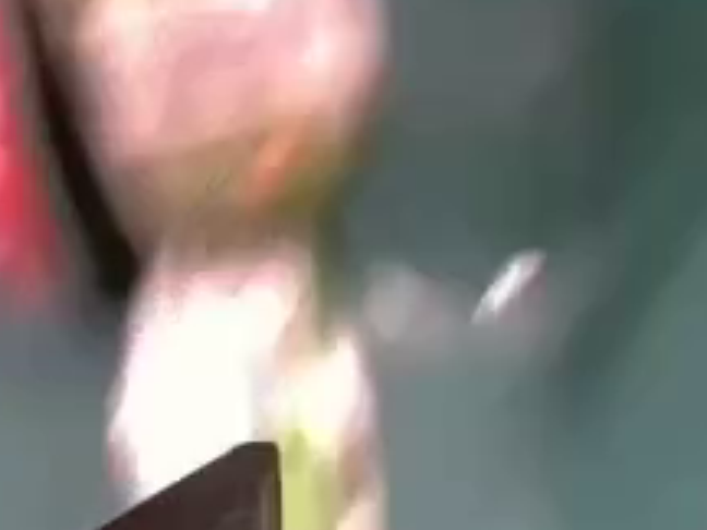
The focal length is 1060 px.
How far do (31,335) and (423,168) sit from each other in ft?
0.307

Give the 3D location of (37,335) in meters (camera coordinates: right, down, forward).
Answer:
(-0.069, 0.016, 0.238)

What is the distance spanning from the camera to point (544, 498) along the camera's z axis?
25.1 cm

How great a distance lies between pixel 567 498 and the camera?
25.0 cm

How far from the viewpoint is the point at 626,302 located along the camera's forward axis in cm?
24.1

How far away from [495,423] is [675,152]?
74mm

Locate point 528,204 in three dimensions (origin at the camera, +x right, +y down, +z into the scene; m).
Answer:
(0.039, -0.013, 0.235)

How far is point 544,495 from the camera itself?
0.251 meters

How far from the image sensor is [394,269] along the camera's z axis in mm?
237

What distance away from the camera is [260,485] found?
9.5 centimetres

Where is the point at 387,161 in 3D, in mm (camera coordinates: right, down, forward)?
(8, -22, 232)

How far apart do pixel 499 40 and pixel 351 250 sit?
0.055m

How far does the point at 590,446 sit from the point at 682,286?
44 millimetres

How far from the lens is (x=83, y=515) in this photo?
0.247m

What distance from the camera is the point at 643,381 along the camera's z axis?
9.67 inches

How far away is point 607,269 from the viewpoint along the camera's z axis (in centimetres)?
23.9
